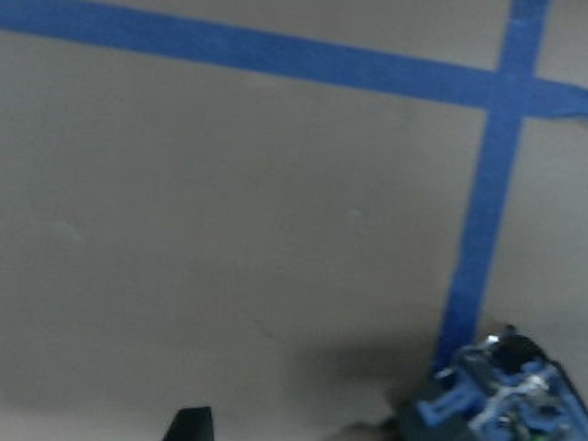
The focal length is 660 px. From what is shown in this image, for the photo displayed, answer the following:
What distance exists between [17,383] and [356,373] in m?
0.086

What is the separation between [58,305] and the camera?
0.561 feet

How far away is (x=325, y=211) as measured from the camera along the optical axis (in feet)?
0.552

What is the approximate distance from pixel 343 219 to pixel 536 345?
5.9 centimetres

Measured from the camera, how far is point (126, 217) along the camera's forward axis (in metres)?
0.167

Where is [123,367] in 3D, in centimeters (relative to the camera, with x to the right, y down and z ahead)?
(-4.3, 3.7, 17.4)

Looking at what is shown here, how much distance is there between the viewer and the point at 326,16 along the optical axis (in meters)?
0.159

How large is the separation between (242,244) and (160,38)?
5.4cm

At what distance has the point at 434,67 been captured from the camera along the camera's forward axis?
0.531 feet

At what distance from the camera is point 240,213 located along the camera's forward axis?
0.550 ft

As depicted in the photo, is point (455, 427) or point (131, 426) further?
point (131, 426)

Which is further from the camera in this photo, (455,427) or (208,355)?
(208,355)

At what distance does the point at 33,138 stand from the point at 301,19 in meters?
0.070

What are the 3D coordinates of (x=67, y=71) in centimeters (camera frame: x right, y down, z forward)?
(-5.4, -3.6, 16.1)

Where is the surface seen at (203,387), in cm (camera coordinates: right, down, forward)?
(-2.3, 4.3, 17.6)

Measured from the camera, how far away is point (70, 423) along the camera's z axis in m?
0.177

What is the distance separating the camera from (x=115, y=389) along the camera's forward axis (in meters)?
0.175

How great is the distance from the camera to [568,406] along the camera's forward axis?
153 millimetres

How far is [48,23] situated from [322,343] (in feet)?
0.340

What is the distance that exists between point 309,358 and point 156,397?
0.040 m
